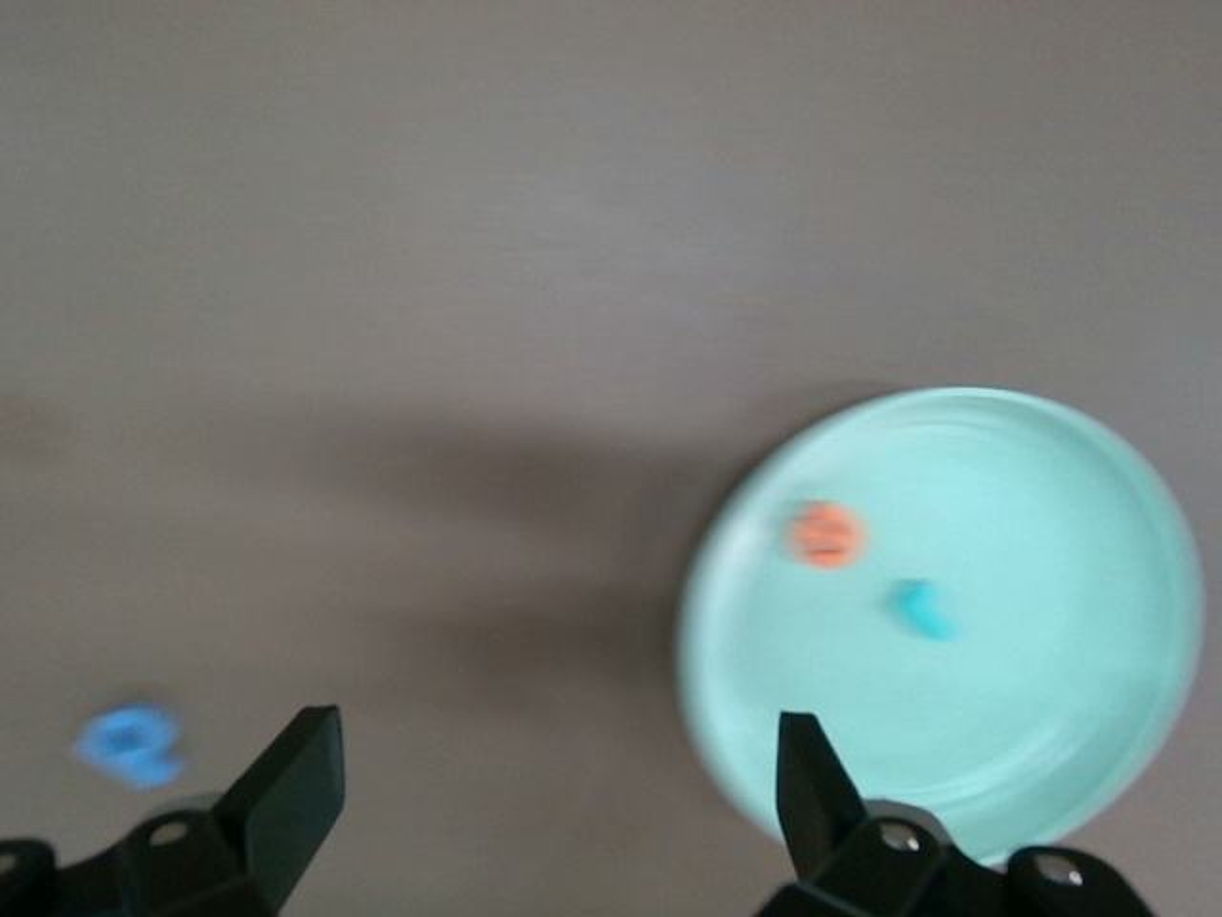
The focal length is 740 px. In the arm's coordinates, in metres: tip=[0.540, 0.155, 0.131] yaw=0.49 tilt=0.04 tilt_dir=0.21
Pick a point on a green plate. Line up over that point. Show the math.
Green plate: pixel (995, 663)
Spot straight below the gripper: (573, 567)
Error right in the image ≈ 0.177 m
Error up in the image ≈ -0.047 m
Image right, in the arm's axes = (cos(yaw), sin(yaw)) = (cos(0.49), sin(0.49)) = (0.882, 0.471)
Image up, in the arm's axes = (-sin(yaw), cos(yaw)) = (-0.471, 0.882)
Move = error right × image right + error up × image up = 0.177 × (0.882, 0.471) + (-0.047) × (-0.471, 0.882) = (0.178, 0.042) m
Target = tip + move = (0.540, 0.155) + (0.178, 0.042) = (0.718, 0.197) m
Distance to move = √(0.178² + 0.042²) = 0.183 m
Already lined up (within 0.02 m)? 0.183 ≥ 0.02, so no
